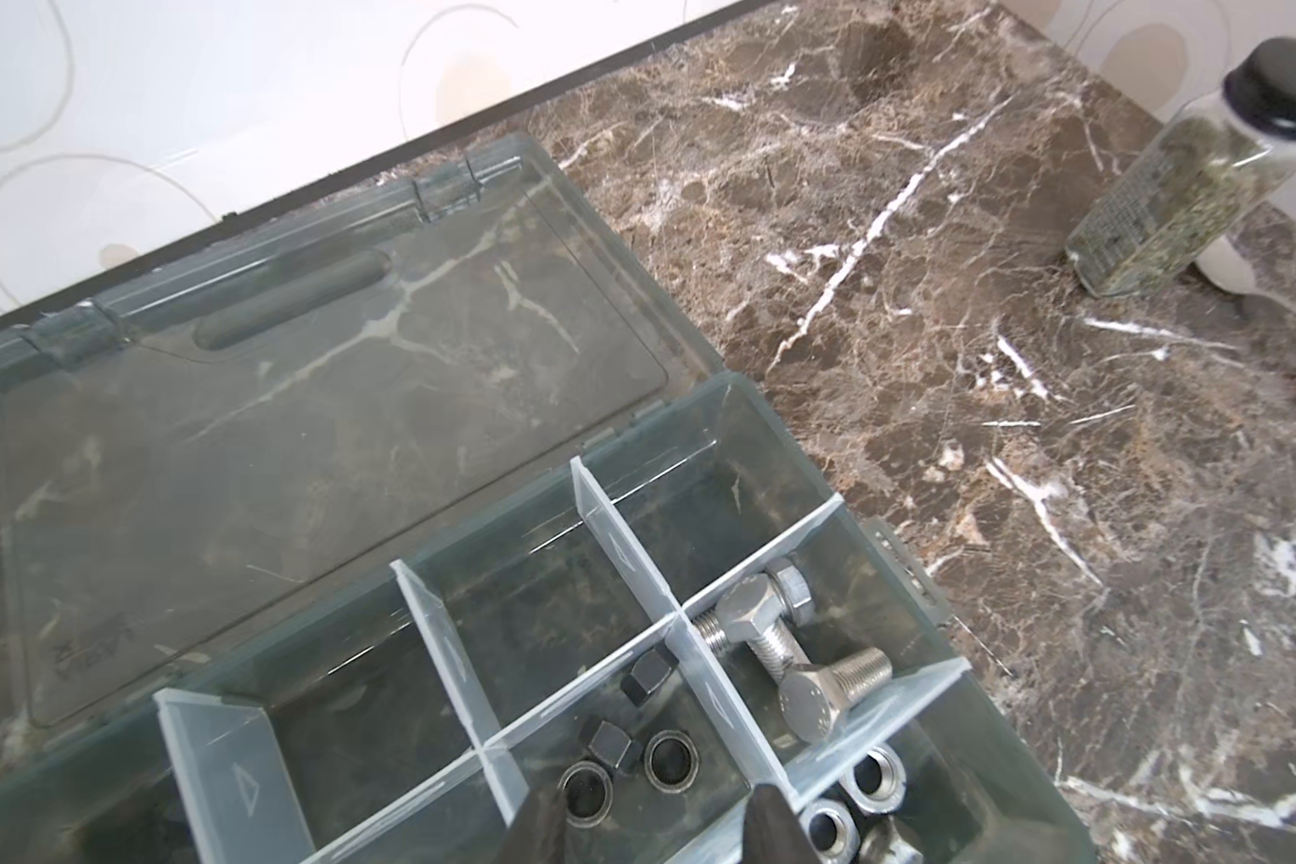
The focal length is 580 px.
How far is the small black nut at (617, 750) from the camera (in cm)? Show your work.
True size: about 2.3 cm
Endpoints: (584, 728), (636, 763)
Size in pixels = sqrt((636 - 584)^2 + (763 - 728)^2) = 63 px
Distance = focal length * true size / size in pixels = 580 * 2.3 / 63 = 21.2 cm
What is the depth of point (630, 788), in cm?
21.9
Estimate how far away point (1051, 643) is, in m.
0.251
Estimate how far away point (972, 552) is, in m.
0.265
